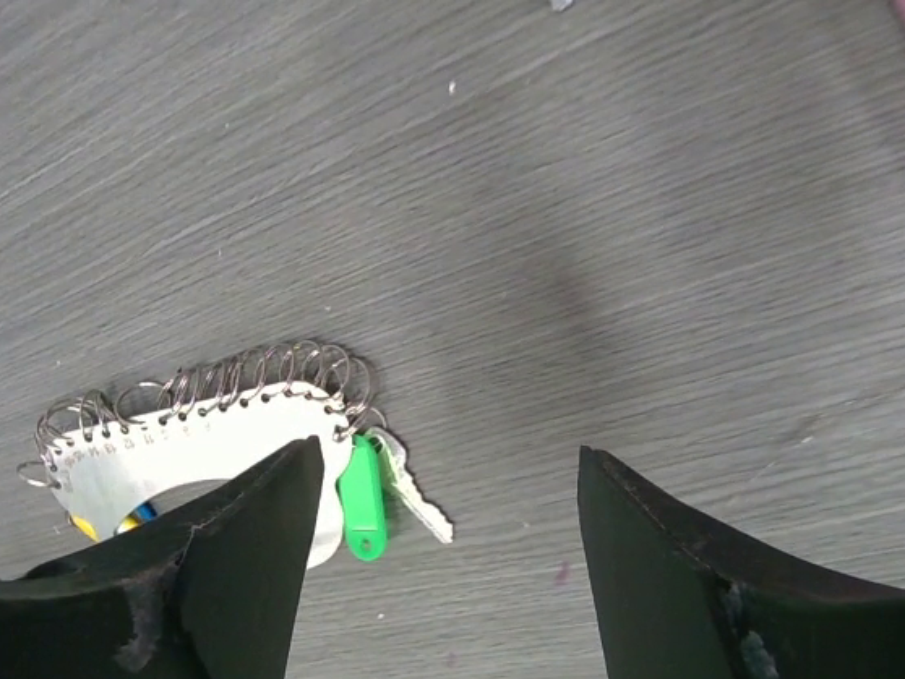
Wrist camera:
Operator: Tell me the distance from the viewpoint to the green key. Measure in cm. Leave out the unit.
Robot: 24.3
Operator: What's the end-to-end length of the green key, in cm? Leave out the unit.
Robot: 4.7
